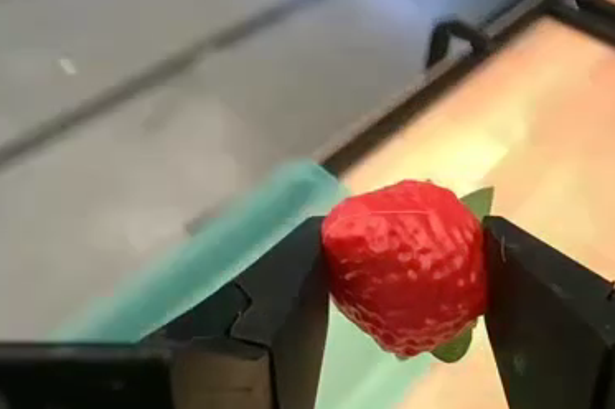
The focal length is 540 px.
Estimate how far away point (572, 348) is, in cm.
6.7
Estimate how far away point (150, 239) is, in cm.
146.9
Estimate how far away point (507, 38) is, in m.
0.699
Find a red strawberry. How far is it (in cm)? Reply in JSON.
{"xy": [401, 230], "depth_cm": 9.1}
